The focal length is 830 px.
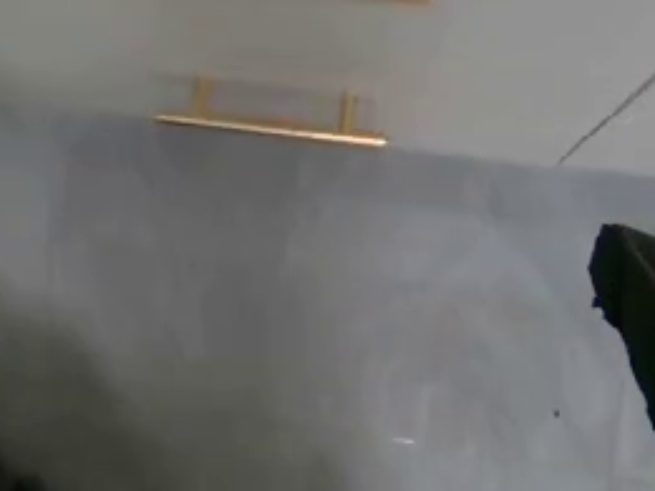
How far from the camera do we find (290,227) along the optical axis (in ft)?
2.269

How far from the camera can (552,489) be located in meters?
0.655

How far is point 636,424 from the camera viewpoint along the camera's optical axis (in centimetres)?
66.7

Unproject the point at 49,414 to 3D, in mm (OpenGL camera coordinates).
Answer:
(-239, -145, -680)

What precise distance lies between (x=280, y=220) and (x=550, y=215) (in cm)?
22.0

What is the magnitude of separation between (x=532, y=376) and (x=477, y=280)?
0.087 m

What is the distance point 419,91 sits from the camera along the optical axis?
1.611 feet

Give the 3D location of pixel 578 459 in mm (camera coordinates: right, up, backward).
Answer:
(191, -166, -658)

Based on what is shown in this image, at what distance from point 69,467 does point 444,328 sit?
33.6cm

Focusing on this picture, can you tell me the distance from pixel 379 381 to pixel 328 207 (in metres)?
0.149

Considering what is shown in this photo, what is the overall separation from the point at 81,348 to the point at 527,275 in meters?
0.372

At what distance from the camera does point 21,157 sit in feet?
2.264

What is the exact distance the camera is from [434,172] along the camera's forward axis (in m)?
0.699

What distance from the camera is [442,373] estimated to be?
0.673m

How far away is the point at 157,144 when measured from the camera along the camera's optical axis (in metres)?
0.696

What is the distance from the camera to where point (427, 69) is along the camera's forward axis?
0.458 m

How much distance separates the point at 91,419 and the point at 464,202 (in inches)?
14.23

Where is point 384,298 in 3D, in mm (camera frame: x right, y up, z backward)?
(44, -43, -682)
